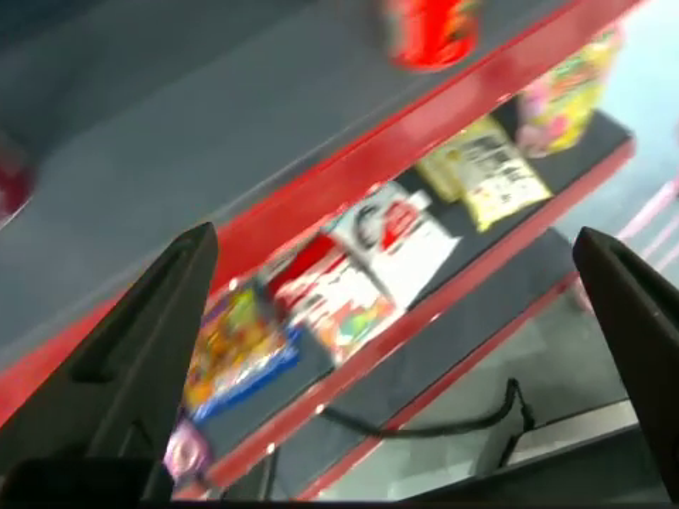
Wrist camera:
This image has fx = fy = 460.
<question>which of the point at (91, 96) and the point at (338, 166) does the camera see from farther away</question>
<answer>the point at (91, 96)</answer>
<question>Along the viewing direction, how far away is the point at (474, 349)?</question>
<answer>1037 millimeters</answer>
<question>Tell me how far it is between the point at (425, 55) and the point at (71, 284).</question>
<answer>279 millimeters</answer>
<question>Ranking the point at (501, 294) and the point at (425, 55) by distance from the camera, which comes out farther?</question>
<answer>the point at (501, 294)</answer>
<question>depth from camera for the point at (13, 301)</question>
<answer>303 millimeters</answer>
